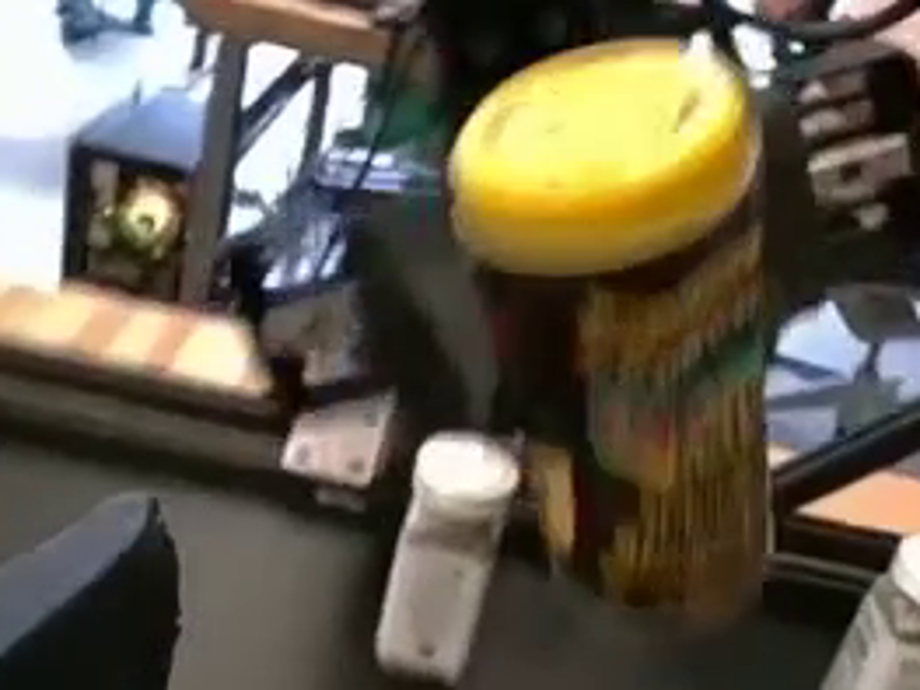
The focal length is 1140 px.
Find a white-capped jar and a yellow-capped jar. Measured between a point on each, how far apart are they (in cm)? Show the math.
White-capped jar: pixel (900, 670), depth ≈ 51.7 cm
Yellow-capped jar: pixel (606, 148), depth ≈ 18.1 cm
Difference across the image ≈ 25.0 cm
Depth difference = 51.7 − 18.1 = 33.6 cm
Straight-line distance = √(difference across the image² + depth difference²) = √(25.0² + 33.6²) = 41.9 cm
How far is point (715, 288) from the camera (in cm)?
18.9
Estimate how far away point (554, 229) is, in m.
0.179
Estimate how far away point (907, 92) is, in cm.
28.2
